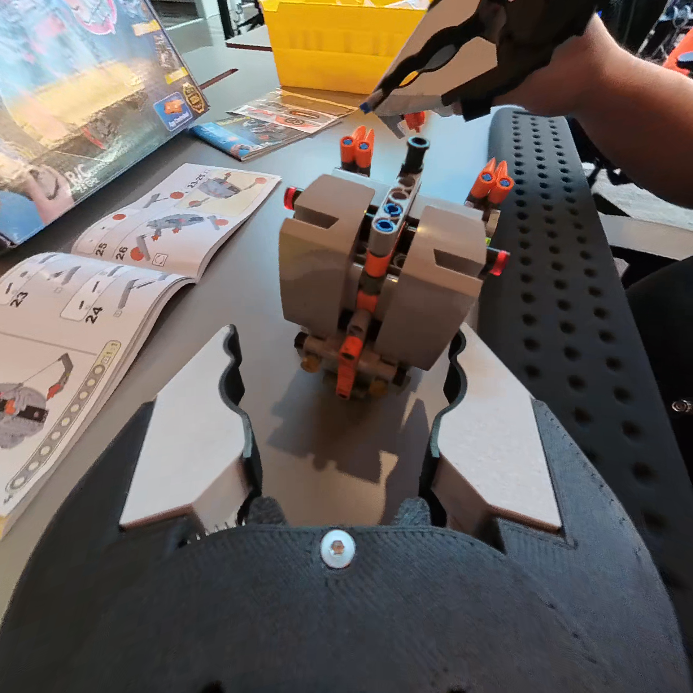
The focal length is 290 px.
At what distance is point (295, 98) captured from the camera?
49.4 centimetres

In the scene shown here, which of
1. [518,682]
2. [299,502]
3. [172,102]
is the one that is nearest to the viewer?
[518,682]

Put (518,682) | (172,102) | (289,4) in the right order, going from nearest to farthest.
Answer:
(518,682) < (172,102) < (289,4)

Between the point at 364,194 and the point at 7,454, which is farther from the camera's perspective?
the point at 7,454

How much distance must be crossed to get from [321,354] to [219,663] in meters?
0.091

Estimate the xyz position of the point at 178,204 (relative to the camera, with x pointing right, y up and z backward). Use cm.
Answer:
(-17.4, 14.7, -30.2)

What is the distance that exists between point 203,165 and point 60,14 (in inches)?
5.73

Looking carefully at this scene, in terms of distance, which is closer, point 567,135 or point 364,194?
point 364,194

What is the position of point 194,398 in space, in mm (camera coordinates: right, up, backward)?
(-46, -16, -87)

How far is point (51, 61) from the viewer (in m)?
0.252

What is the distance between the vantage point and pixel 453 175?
351mm

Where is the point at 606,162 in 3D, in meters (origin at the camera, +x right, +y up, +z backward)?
(0.988, 0.699, -1.103)

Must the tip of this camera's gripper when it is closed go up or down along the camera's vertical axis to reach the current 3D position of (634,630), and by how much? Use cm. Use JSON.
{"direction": "down", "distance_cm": 5.7}

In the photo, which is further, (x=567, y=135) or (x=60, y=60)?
(x=567, y=135)

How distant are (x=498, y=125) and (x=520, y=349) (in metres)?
0.383

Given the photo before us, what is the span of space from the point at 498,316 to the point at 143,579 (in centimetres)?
21.4

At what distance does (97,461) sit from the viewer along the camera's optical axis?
6.9 cm

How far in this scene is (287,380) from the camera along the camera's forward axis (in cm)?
19.0

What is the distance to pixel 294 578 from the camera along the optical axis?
0.153 feet

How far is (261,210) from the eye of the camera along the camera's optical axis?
0.302 m

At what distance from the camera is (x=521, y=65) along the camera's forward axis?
0.205 meters

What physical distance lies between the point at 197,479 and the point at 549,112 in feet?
1.255

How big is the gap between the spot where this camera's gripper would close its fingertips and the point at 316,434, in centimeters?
7.0

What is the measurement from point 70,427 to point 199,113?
0.418 m

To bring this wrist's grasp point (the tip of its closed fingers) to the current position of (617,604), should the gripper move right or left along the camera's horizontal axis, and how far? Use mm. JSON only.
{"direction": "right", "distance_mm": 44}

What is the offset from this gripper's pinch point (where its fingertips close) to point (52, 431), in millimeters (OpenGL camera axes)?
(-167, -63, -13)

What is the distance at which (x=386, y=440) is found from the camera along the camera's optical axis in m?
0.169
